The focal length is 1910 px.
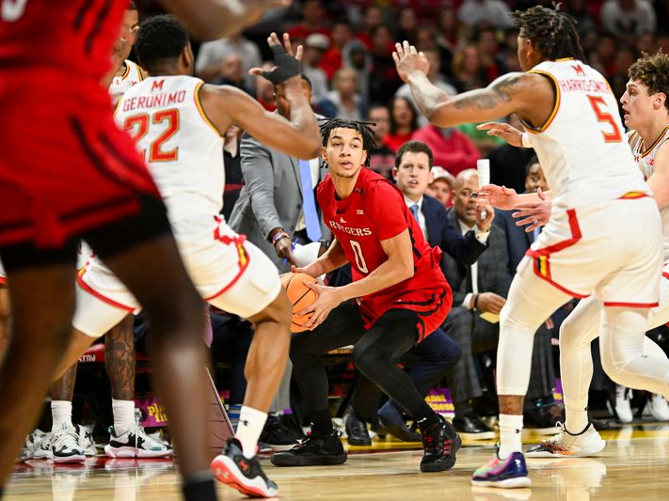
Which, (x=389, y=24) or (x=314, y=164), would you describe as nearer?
(x=314, y=164)

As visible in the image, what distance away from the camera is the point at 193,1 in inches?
209

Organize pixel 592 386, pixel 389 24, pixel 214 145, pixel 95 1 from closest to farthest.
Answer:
pixel 95 1 → pixel 214 145 → pixel 592 386 → pixel 389 24

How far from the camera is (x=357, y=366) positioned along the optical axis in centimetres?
1078

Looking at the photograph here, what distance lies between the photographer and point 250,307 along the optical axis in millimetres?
8383

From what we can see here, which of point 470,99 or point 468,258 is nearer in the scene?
point 470,99

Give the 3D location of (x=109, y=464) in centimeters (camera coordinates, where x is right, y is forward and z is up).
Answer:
(-133, 1125, -127)

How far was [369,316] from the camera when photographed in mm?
11536

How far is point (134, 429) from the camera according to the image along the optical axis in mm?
12007

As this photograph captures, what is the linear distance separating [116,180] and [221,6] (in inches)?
23.6

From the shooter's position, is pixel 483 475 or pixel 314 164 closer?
pixel 483 475

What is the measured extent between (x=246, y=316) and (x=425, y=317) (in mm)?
2895

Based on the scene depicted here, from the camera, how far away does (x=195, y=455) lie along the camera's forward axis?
16.3 ft

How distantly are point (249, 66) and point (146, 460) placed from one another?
38.7 feet

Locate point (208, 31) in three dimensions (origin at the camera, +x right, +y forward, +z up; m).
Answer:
(-0.35, 5.33, 0.61)

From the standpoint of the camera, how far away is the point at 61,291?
528cm

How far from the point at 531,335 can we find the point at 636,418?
7.68 meters

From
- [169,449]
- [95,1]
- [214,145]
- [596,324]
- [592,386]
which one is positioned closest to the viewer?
[95,1]

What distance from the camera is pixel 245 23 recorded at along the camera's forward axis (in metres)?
5.40

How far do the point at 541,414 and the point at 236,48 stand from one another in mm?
9100

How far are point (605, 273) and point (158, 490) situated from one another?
7.58 feet

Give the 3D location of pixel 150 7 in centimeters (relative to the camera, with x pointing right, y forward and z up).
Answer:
(-242, 2502, 320)

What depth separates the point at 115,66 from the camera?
11.0 metres
